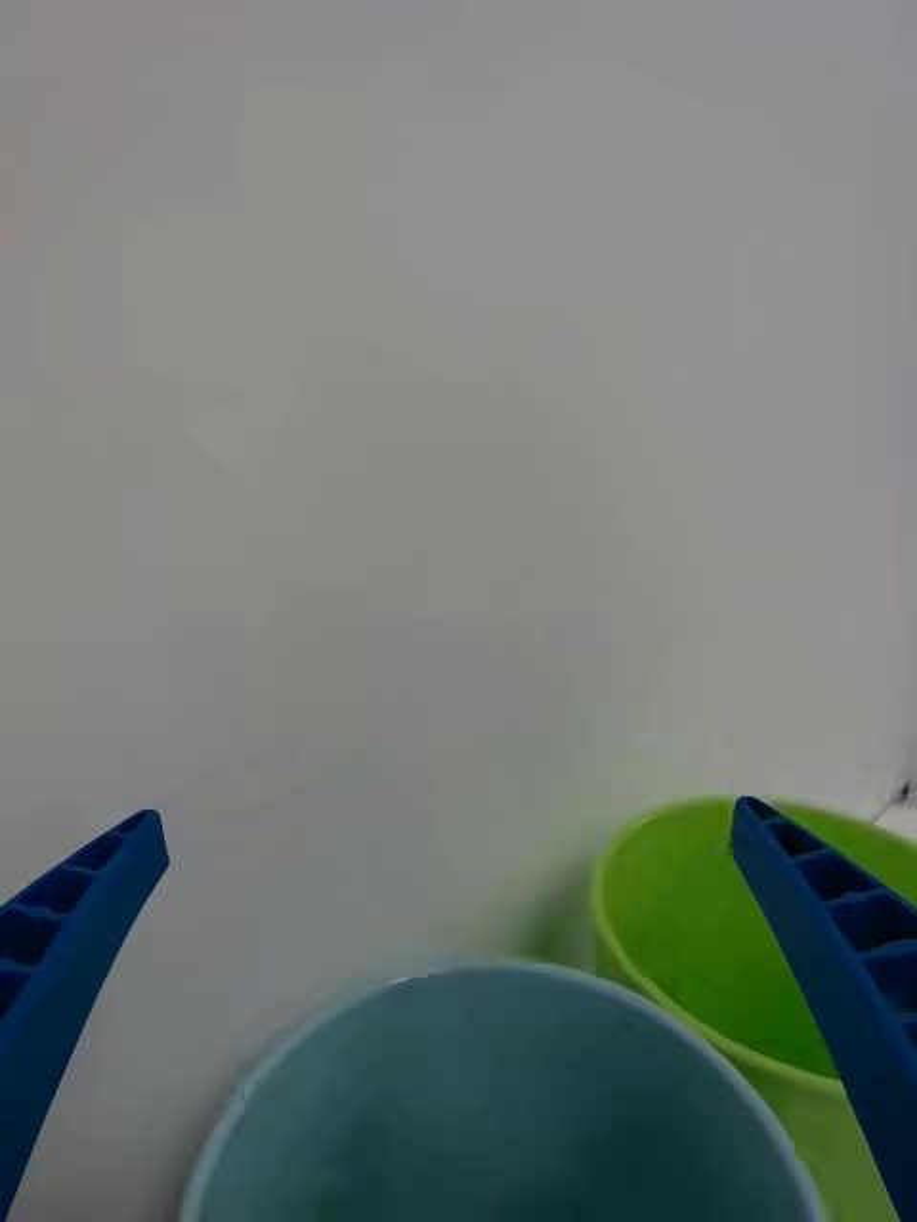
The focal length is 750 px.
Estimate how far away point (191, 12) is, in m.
0.171
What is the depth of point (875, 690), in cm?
60.7
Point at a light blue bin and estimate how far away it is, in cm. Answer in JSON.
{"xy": [482, 1093], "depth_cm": 27.1}
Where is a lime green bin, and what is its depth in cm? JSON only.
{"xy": [669, 905], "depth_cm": 37.4}
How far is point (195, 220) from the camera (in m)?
0.180
